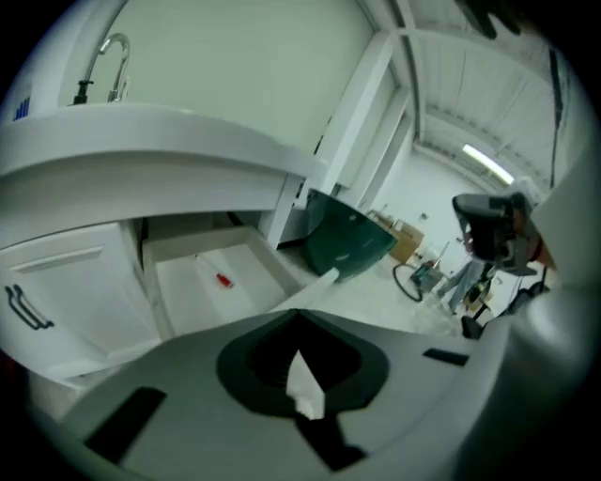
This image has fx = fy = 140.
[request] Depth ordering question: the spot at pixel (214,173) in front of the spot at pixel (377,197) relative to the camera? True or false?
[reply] True
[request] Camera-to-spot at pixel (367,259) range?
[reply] About 2.6 ft from the camera.
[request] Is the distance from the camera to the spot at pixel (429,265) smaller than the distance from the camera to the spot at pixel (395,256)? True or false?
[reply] True
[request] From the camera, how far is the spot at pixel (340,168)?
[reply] Roughly 3.9 ft.
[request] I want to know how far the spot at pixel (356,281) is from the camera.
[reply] I'd estimate 4.1 ft.
